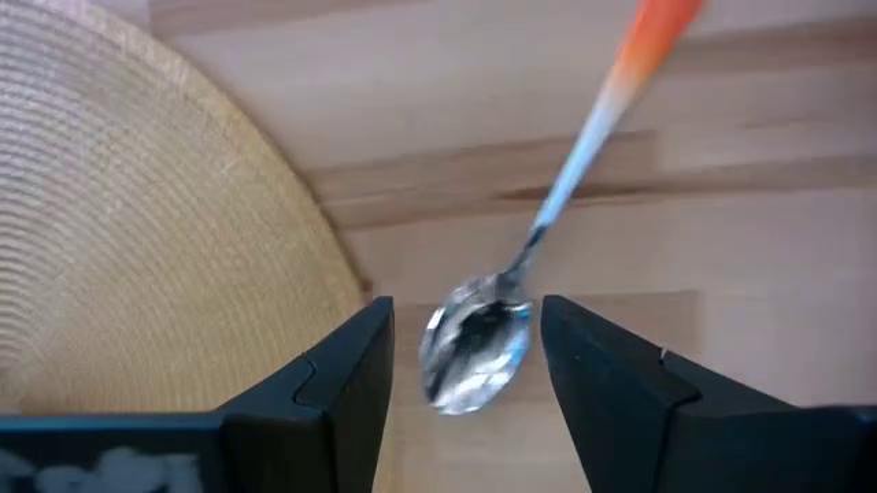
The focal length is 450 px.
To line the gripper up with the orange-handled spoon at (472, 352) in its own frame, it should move 0.1 inches right and 1.9 inches down.
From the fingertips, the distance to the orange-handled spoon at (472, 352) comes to 2.9 inches.
